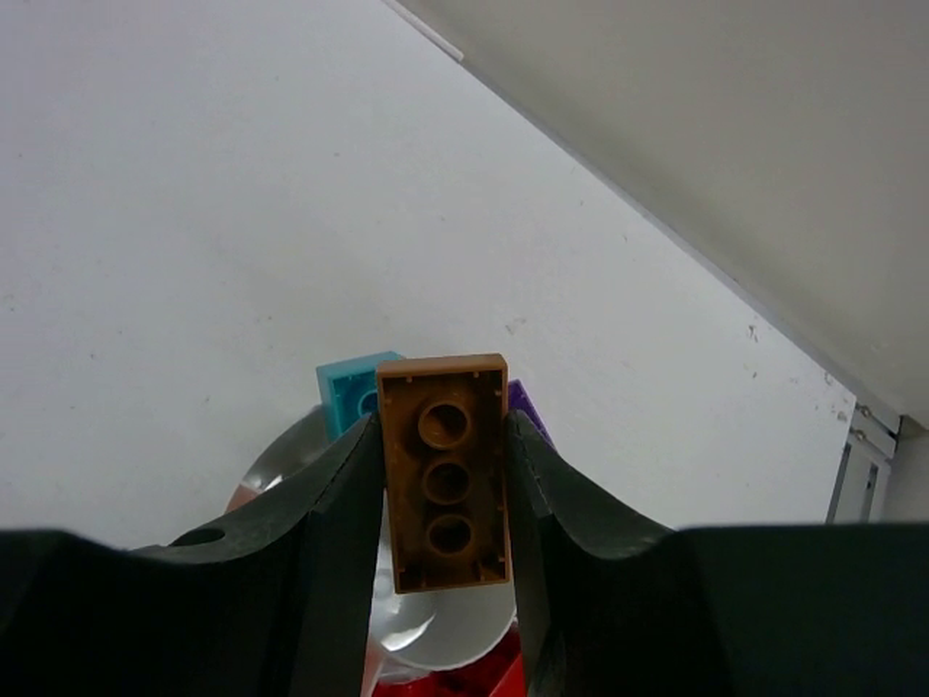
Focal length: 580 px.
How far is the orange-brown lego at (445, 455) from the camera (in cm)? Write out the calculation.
Physical size ≈ 5.9 cm
Edge pixels: (440, 357), (453, 586)
Size in the image = sqrt((453 - 440)^2 + (586 - 357)^2) = 229 px
Depth = focal length * physical size / size in the image = 580 * 5.9 / 229 = 14.9 cm
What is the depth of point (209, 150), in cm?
36.6
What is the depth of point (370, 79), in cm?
44.4
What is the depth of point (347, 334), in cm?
34.6
